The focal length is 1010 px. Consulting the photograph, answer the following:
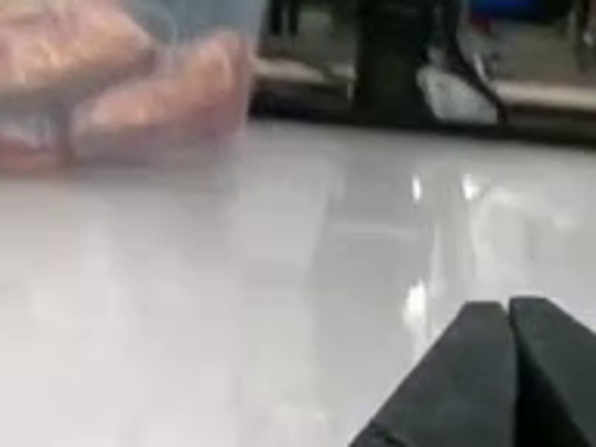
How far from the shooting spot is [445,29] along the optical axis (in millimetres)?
728

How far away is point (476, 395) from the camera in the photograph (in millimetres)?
80

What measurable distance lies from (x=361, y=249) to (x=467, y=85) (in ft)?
0.831

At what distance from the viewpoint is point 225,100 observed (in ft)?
1.968

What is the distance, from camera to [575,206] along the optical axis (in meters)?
0.639

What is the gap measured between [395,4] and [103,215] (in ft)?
0.889

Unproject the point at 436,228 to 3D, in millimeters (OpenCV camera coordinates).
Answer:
(83, 2, 591)

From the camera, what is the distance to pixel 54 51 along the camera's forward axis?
57.6 cm

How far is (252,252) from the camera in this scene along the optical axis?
1.784 ft

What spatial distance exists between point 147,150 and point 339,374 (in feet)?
0.758

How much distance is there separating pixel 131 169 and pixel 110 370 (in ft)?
0.695

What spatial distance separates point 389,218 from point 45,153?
0.207 m

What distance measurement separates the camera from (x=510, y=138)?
2.435 feet

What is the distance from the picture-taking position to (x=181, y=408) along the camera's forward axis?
407 millimetres

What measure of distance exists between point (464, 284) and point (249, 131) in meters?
0.262

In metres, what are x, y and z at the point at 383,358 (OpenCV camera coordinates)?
(0.039, 0.059, 0.449)

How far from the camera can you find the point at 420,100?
0.744 m

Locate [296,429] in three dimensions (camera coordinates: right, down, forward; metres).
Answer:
(0.001, 0.080, 0.397)
